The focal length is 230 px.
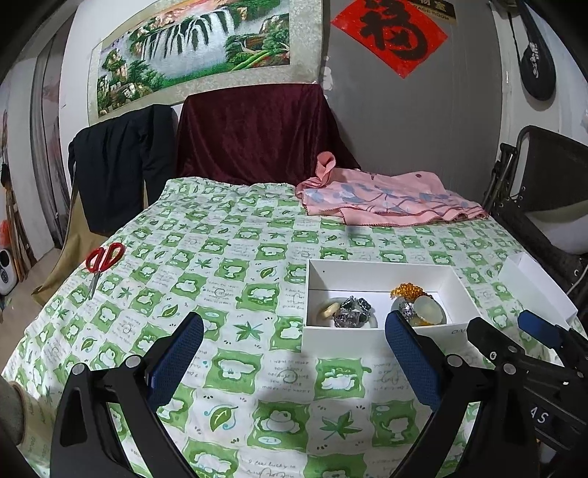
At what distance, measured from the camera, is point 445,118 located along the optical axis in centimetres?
58.6

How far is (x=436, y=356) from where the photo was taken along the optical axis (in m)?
0.067

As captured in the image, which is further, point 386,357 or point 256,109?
point 256,109

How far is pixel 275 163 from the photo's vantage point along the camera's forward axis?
22.44 inches

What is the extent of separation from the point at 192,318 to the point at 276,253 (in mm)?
233

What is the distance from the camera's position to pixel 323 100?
48.3cm

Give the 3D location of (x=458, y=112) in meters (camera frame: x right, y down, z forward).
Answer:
(0.610, -0.514, 0.558)

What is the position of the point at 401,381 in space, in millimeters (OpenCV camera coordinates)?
(96, 118, 163)

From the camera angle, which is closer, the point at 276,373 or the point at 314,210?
the point at 276,373

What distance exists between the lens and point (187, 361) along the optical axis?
84 mm

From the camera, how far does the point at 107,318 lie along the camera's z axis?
19.8 cm

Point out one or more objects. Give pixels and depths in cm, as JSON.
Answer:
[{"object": "green-and-white tablecloth", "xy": [235, 264], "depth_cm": 30.1}]

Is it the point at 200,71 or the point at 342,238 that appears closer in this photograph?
the point at 342,238

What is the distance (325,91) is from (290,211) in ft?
1.654

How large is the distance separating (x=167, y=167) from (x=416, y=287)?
31.37 inches

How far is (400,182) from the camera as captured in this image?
0.680 metres

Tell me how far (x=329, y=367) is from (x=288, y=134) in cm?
53.2

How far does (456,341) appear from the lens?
174mm
